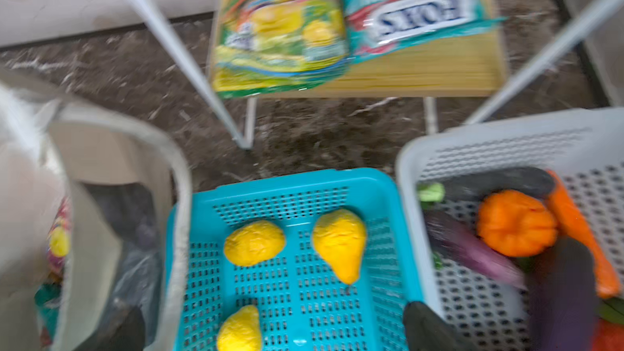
Q1. Horizontally speaking, is the purple eggplant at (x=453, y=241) between the carrot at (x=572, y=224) and the right edge of the image?
A1. no

Q2. To put a marker next to the purple eggplant on the side farthest from the carrot, should it go on the left or right of the purple eggplant in the photo?
A2. left

